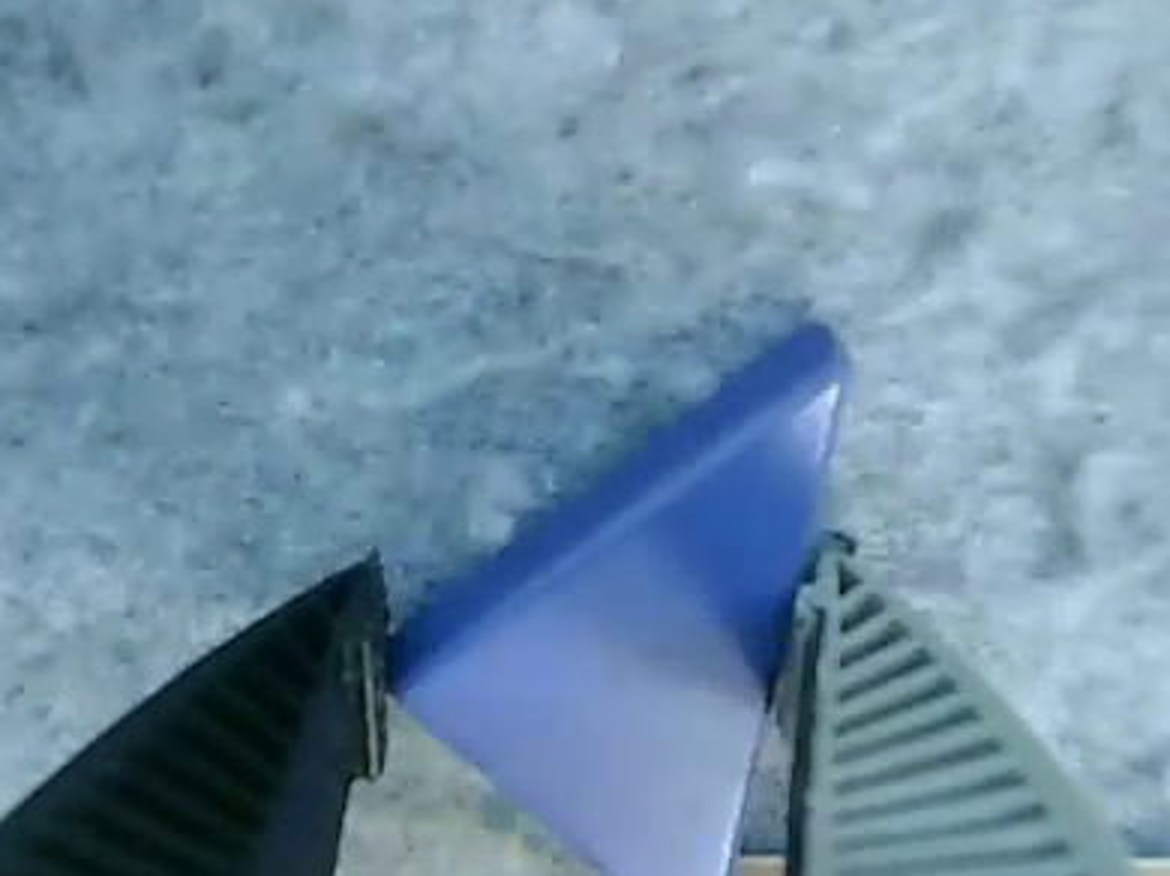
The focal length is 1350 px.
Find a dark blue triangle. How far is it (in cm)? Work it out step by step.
Pixel: (622, 661)
Edges: (482, 563), (780, 643)
Apparent size = √((780 − 482)² + (643 − 563)²) = 309 px
True size ≈ 2.6 cm
Depth = focal length × true size ÷ apparent size = 1350 × 2.6 ÷ 309 = 11.4 cm
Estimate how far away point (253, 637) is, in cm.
11.1
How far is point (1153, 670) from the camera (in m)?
0.123
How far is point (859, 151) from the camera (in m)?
0.102
